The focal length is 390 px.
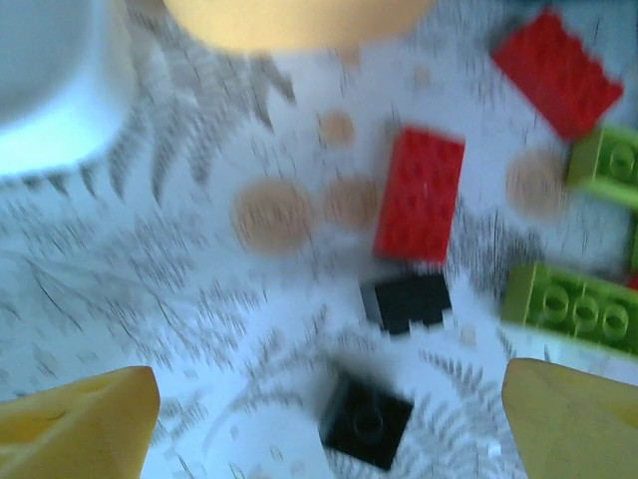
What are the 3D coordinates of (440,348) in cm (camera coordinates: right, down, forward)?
(6.0, 5.5, 19.6)

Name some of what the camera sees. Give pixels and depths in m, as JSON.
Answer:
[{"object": "black brick", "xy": [407, 303], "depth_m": 0.166}, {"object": "black cube", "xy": [367, 419], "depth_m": 0.166}, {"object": "red brick", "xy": [420, 196], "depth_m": 0.184}]

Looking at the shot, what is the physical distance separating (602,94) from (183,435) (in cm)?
27.1

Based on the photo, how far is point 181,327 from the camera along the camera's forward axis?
0.184 m

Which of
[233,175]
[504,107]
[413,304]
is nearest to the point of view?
[413,304]

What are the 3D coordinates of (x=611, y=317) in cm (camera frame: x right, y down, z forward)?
(14.3, 3.8, 18.9)

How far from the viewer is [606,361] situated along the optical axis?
0.205 m

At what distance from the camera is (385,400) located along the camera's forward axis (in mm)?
168

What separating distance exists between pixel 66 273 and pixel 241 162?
98 mm

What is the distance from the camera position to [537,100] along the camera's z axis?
212 mm

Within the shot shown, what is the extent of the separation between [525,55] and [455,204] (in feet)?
0.296

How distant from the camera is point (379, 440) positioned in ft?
0.542

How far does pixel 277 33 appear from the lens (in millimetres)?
177

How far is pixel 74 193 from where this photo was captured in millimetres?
186

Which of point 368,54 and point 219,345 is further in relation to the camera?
point 368,54

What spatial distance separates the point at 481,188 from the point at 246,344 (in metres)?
0.147

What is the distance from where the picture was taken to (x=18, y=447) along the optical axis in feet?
0.201

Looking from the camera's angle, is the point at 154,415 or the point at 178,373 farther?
the point at 178,373
